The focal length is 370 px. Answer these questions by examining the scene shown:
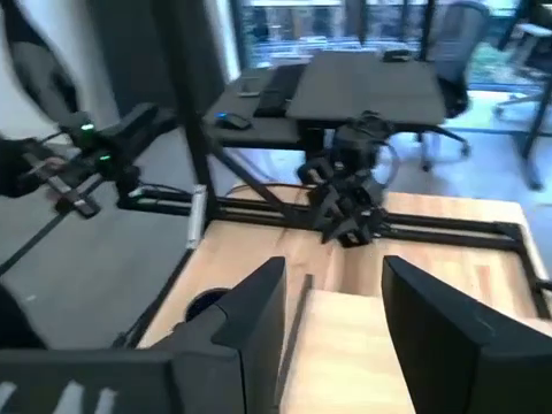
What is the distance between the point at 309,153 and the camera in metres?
1.18

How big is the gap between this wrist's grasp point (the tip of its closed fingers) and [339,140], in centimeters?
60.0

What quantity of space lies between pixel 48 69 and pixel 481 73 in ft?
11.46

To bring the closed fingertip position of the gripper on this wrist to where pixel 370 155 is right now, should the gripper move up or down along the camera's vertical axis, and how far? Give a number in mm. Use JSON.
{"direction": "up", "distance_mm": 117}

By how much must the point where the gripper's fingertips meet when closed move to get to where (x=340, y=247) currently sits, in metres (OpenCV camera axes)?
(0.133, 0.076, 0.749)

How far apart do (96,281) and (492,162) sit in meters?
2.75

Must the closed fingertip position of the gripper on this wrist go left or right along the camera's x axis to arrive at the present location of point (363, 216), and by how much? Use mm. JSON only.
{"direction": "right", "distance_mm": 146}

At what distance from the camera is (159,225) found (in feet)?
7.48

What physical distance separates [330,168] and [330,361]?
1.033 ft

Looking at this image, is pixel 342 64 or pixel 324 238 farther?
pixel 342 64

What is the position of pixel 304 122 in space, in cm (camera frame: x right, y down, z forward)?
(8.8, -25.6, 112.8)

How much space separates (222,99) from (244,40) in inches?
96.59

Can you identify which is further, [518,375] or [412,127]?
[412,127]

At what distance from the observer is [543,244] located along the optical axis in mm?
1993

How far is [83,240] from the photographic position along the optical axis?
223.8cm

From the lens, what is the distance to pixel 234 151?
123.2 cm

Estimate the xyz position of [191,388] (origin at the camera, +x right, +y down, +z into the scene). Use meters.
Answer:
(-0.008, 0.018, 0.037)

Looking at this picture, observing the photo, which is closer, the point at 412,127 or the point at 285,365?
the point at 285,365

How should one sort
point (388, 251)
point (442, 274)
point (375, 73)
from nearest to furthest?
point (442, 274)
point (388, 251)
point (375, 73)

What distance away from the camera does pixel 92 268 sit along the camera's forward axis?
204.7 centimetres

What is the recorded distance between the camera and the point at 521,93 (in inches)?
127.02

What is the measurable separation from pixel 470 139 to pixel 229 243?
2772 millimetres

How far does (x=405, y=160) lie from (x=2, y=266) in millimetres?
2658

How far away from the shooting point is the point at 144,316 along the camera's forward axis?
2.467 feet

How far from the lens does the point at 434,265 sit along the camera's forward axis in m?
0.79

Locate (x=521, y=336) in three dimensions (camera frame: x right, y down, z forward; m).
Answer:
(0.041, 0.022, 0.059)

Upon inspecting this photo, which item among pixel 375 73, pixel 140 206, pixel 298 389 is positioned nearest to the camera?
pixel 298 389
